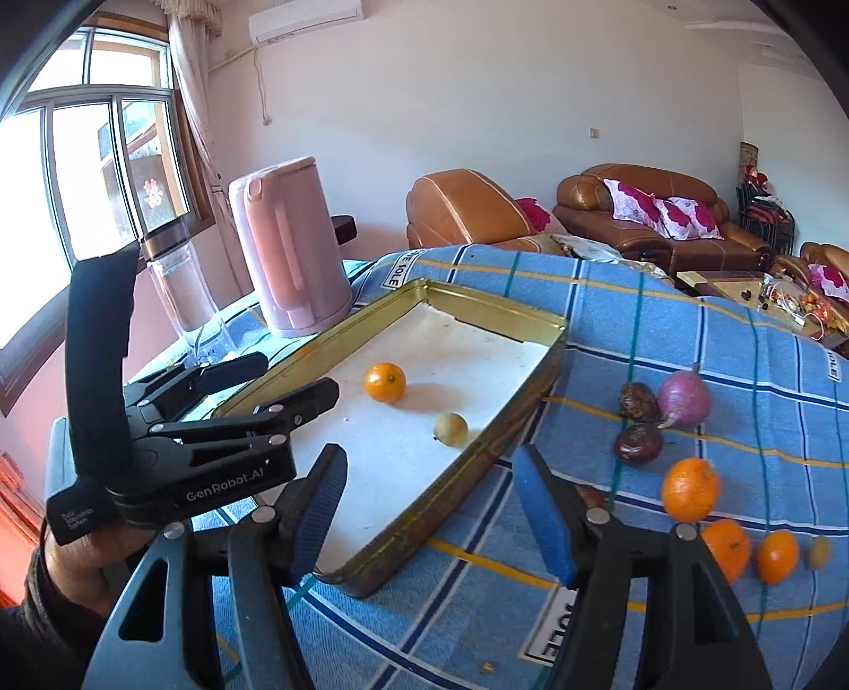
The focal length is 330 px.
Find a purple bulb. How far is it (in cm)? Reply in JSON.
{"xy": [685, 398], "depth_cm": 19.9}
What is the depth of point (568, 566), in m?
0.064
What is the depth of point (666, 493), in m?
0.165
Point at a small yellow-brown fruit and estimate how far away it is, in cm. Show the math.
Pixel: (450, 429)
Opposite edges: (445, 445), (460, 415)
Apparent span = √((460 - 445)² + (445 - 415)²) = 34 px
Physical span ≈ 2.5 cm
Distance from the camera = focal length × physical span / apparent span = 330 × 2.5 / 34 = 24.3 cm
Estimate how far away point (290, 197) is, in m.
0.315
